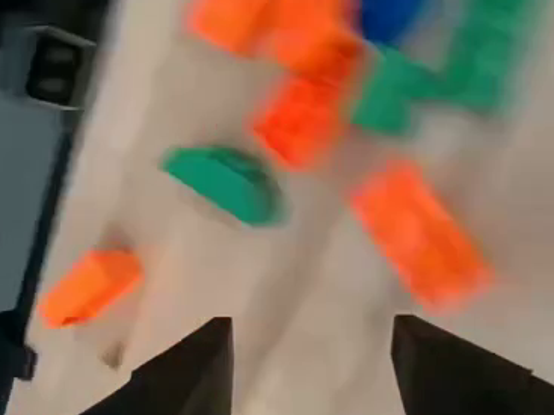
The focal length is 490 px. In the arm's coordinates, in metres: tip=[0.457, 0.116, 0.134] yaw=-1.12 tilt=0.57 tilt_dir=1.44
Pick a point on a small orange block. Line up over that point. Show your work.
Small orange block: at (103, 275)
Spot straight below the gripper: (414, 281)
Offset right in the picture ≈ -0.182 m
Offset up in the picture ≈ -0.007 m
Picture right, in the arm's axes = (cos(yaw), sin(yaw)) = (cos(-1.12), sin(-1.12)) = (0.436, -0.900)
Picture up, in the arm's axes = (-sin(yaw), cos(yaw)) = (0.900, 0.436)
Move = offset right × picture right + offset up × picture up = -0.182 × (0.436, -0.900) + (-0.007) × (0.900, 0.436) = (-0.086, 0.161) m
New position = tip + move = (0.457, 0.116) + (-0.086, 0.161) = (0.371, 0.277) m
Length of the move = √((-0.086)² + 0.161²) = 0.183 m
Already lined up (within 0.02 m)? 0.183 ≥ 0.02, so no
